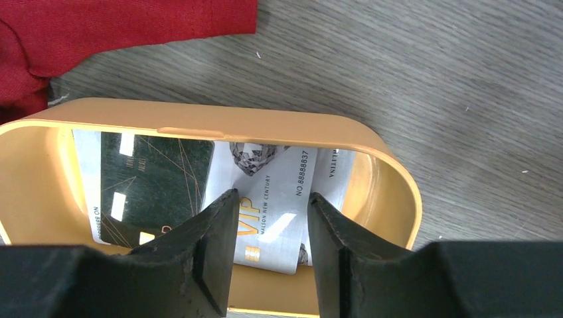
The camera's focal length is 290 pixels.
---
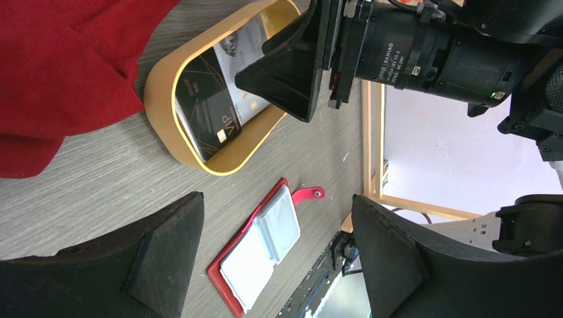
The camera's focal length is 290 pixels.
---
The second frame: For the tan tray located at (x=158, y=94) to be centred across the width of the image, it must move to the right.
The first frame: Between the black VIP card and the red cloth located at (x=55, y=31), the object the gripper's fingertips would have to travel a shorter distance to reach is the black VIP card.
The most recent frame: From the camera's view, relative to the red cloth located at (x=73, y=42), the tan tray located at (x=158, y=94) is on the right.
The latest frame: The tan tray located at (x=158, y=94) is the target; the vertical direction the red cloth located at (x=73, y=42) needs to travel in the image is down.
